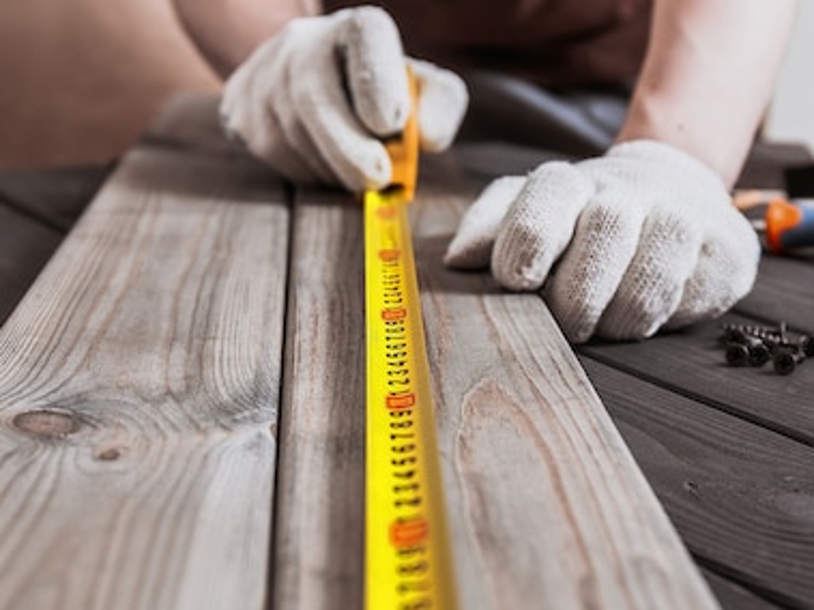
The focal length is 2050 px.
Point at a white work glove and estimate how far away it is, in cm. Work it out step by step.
Location: (615, 241)
Endpoints: (458, 230), (759, 250)
Span in pixels = sqrt((759 - 458)**2 + (250 - 230)**2) = 302 px
True span ~ 13.1 cm
Distance from the camera = focal length * true span / span in pixels = 2050 * 13.1 / 302 = 88.9 cm
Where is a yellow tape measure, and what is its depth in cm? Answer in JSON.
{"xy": [407, 505], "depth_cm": 68.5}
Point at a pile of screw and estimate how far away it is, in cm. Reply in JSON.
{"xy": [776, 346], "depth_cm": 90.0}
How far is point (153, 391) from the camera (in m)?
0.784
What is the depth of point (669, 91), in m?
1.070
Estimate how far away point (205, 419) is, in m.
0.756
